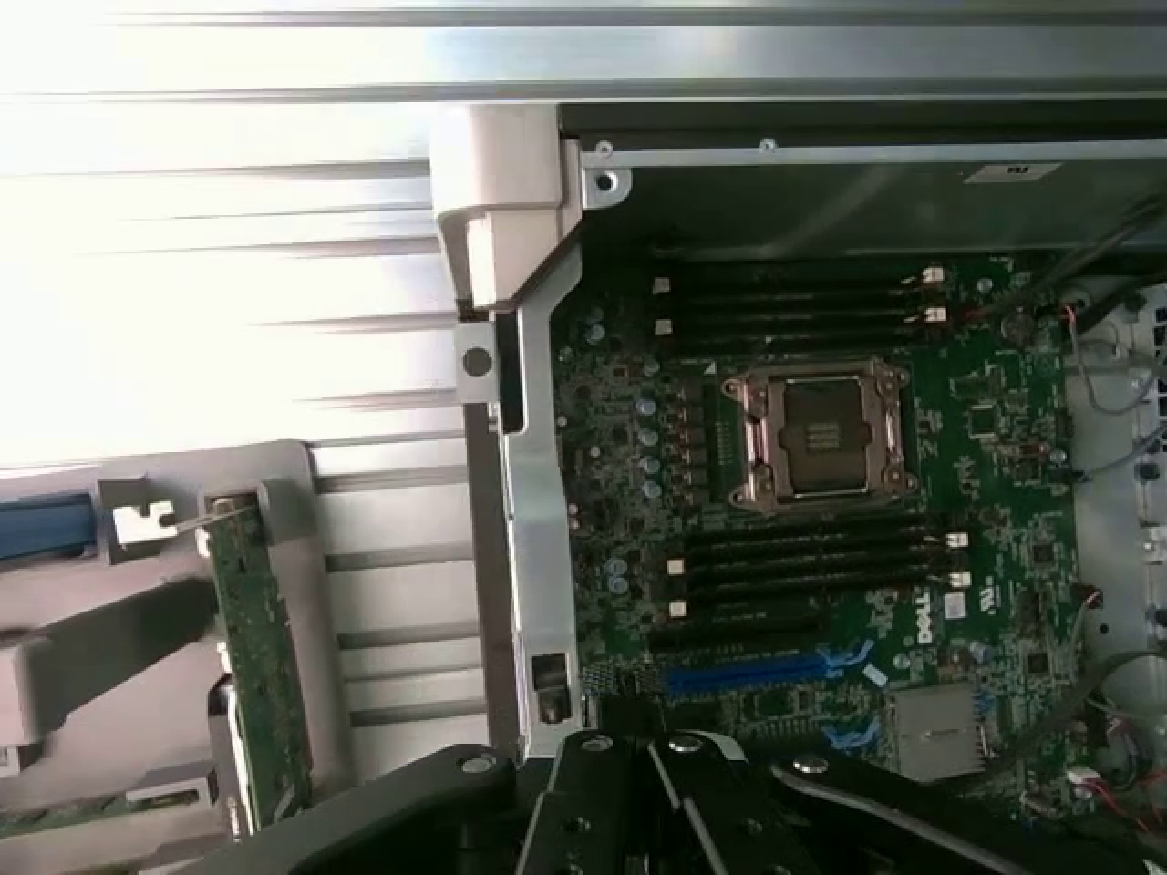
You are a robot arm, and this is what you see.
**Question:** Is the breadth of the square silver processor chip located at (x=934, y=719) smaller than 0.96 inches? Yes or no?
**Answer:** no

**Question:** How far from the camera would you say the processor socket is? A rough figure will do.
**Answer:** ~15 inches

**Question:** From where this photo was taken, how far away is the square silver processor chip located at (x=934, y=719)? A rough figure will do.
**Answer:** ~15 inches

